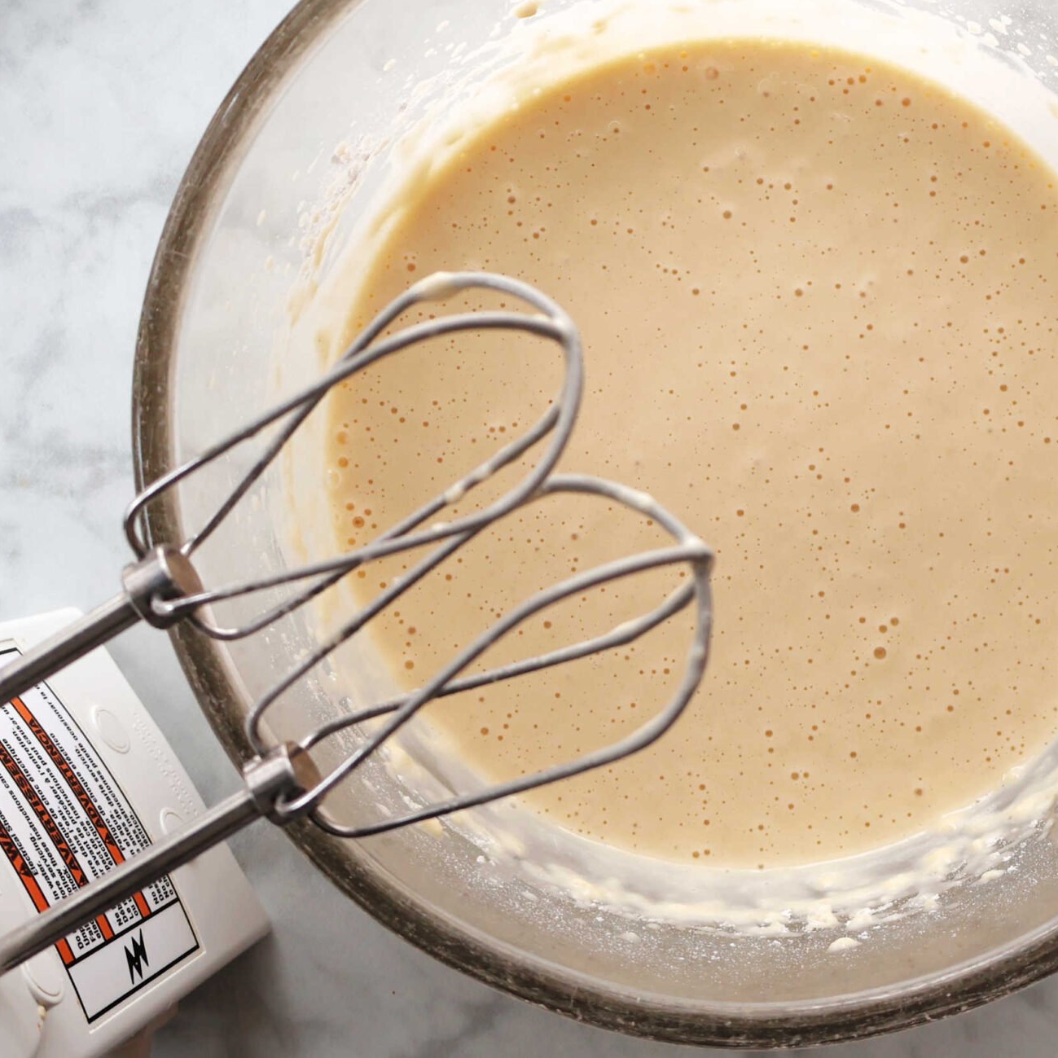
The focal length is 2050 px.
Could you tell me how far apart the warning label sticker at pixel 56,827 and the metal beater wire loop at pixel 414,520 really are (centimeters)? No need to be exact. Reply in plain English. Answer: Looks like 15 cm.
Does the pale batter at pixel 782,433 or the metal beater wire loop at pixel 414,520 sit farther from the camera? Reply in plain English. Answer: It's the pale batter.
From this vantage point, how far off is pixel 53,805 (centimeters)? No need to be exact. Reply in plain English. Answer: Around 44 cm.
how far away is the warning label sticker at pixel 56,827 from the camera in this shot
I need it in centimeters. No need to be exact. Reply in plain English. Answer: 44 cm or so.
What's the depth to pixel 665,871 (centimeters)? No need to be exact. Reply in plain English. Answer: About 48 cm from the camera.
